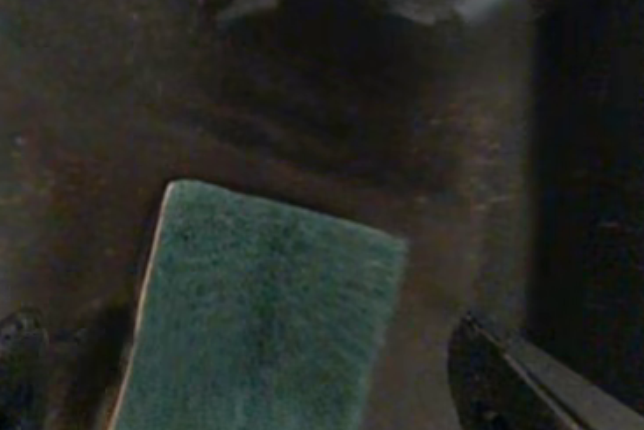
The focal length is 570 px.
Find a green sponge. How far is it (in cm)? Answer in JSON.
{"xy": [264, 323], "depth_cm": 14.7}
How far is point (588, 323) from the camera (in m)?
0.136
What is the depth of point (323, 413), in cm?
14.4
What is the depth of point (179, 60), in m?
0.163
